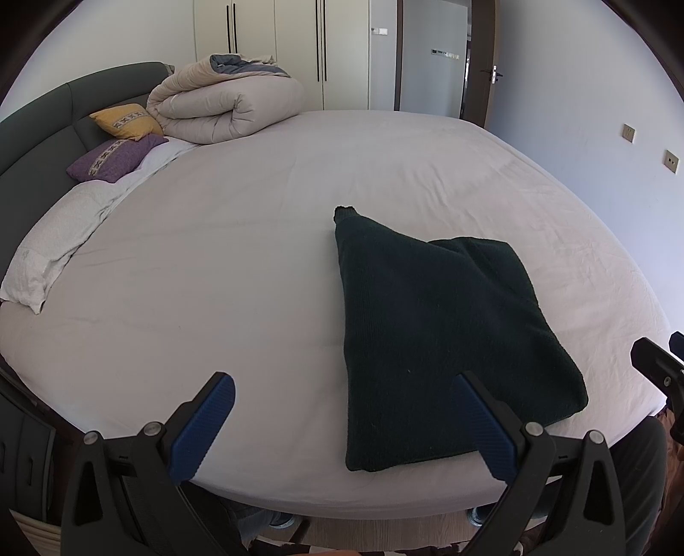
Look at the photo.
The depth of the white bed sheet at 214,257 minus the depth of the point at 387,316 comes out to 10cm.
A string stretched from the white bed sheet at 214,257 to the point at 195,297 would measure 7cm.
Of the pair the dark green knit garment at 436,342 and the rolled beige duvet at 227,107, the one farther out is the rolled beige duvet.
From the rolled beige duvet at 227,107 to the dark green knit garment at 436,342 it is 112cm.
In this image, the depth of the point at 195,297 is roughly 28cm.
